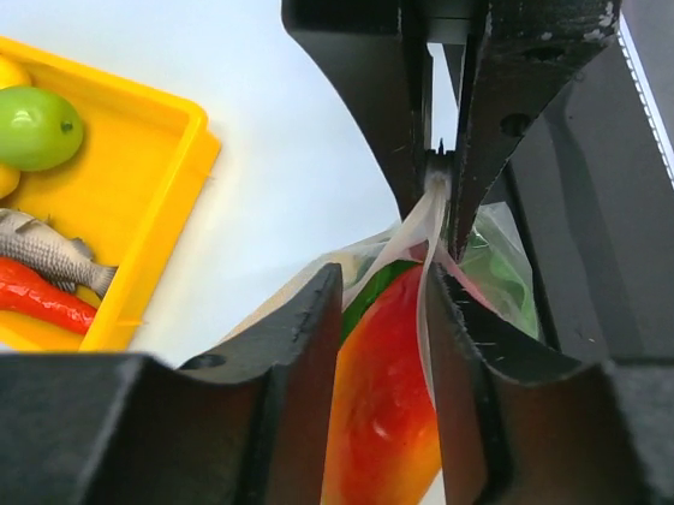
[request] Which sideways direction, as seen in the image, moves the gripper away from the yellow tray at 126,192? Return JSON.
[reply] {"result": "right"}
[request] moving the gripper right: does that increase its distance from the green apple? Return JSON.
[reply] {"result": true}
